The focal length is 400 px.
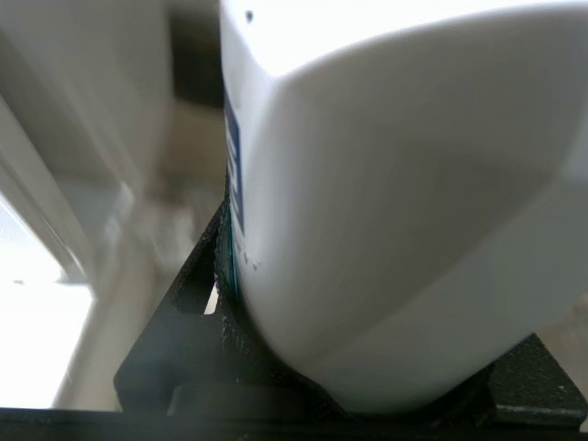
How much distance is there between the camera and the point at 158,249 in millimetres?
767

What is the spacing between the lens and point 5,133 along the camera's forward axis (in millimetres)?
181

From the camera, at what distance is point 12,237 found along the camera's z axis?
228 mm

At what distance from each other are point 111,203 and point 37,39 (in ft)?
0.539

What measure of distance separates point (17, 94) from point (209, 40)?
268 mm

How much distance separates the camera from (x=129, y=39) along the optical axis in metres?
0.289

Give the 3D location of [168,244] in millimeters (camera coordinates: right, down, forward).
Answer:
(-248, 47, 775)

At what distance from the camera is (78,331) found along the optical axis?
301mm

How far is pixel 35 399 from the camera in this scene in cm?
28.0

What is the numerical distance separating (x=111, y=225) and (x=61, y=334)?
92 mm

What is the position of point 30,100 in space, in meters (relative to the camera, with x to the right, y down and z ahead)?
(-0.145, -0.066, 0.215)

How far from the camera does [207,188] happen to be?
0.831 metres

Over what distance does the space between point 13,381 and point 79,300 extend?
0.225ft

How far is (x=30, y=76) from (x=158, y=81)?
0.199m

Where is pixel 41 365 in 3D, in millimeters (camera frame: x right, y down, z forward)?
(-187, 107, 287)

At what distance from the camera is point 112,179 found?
1.098 feet

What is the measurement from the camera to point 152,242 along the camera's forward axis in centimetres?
76.9
